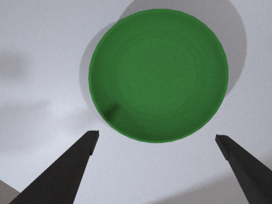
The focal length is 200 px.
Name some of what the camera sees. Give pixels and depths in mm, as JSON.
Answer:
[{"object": "bowl", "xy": [158, 76], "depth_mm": 251}]

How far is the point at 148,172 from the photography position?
317 millimetres

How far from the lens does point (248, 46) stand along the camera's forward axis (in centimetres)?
23.6

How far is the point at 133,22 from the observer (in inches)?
8.16

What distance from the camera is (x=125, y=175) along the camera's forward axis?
32.1 centimetres

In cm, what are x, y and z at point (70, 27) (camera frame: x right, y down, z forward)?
(-7.7, -8.8, 23.7)

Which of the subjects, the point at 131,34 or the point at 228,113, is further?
the point at 228,113

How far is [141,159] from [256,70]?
0.660 ft

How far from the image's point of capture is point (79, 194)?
1.120 feet

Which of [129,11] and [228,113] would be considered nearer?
[129,11]

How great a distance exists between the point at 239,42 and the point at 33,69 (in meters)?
0.257

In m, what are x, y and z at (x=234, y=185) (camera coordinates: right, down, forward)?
(0.160, 0.136, 0.320)

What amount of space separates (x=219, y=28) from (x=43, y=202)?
0.783 ft

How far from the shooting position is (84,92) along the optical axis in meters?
0.268

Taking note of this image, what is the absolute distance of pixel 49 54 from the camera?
0.821 ft

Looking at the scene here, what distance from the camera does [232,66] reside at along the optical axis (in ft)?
0.806

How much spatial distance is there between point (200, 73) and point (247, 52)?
6.2 centimetres
